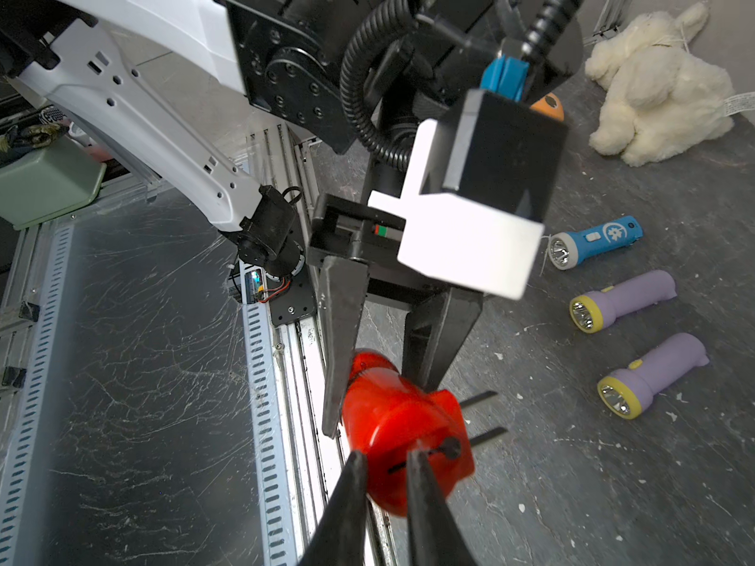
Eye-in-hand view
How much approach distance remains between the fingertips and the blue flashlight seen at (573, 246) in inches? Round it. Roughly 13 inches ahead of the tips.
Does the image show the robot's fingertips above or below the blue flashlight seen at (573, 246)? In the image, the robot's fingertips are below the blue flashlight seen at (573, 246).
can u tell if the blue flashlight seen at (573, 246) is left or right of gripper The blue flashlight seen at (573, 246)? right.
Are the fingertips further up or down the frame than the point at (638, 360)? The fingertips are further down in the frame.
